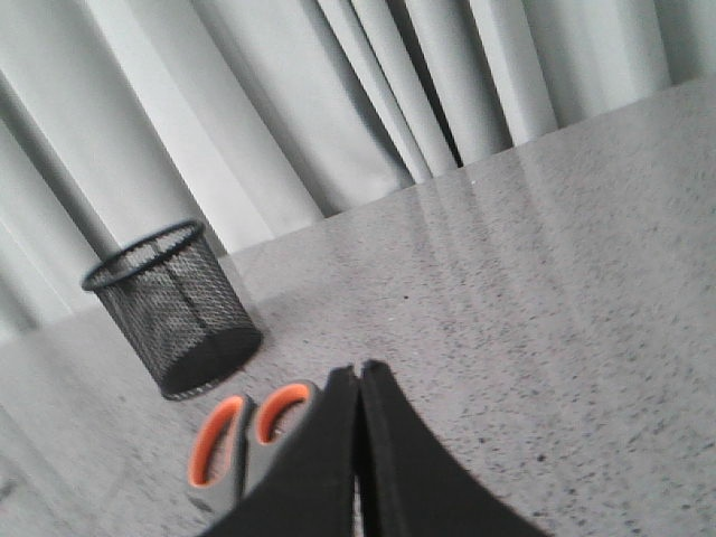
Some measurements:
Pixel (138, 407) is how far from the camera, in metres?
0.40
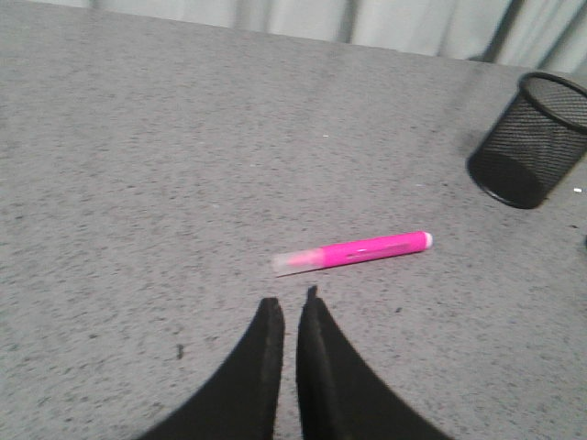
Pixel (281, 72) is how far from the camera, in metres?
0.50
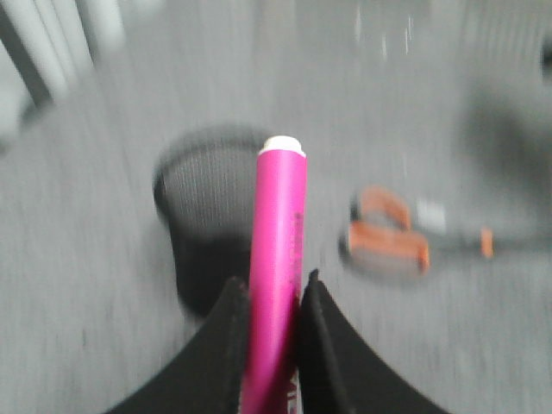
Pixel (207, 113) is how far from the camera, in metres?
0.46
